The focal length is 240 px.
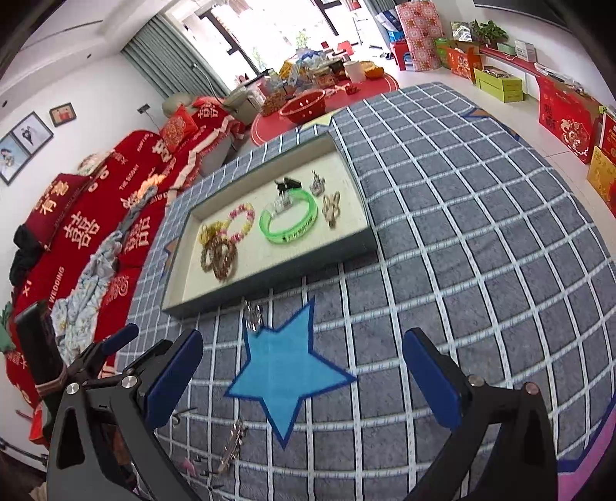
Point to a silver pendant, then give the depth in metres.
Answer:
[253,319], 0.242 metres

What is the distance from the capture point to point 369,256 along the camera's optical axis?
215mm

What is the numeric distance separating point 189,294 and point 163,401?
11.08 inches

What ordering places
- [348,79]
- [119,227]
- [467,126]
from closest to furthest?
[467,126] → [348,79] → [119,227]

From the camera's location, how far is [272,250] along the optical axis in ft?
0.910

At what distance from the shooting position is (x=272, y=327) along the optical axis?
0.227 m

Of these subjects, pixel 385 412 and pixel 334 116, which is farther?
pixel 334 116

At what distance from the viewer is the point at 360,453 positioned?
12.9cm

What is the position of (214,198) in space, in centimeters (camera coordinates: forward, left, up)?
(39.2, 15.5, 11.6)

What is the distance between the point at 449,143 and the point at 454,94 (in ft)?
0.568

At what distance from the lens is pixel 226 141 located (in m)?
1.892

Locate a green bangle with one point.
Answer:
[289, 221]

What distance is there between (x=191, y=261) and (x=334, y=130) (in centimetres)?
33.8

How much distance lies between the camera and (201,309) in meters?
0.282

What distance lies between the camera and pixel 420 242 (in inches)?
7.68

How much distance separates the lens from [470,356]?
0.128 m

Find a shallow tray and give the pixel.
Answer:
(277, 262)

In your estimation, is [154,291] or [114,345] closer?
[114,345]

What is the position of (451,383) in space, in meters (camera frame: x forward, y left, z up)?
(0.062, -0.052, -0.042)

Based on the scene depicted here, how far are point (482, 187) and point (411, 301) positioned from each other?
148 millimetres
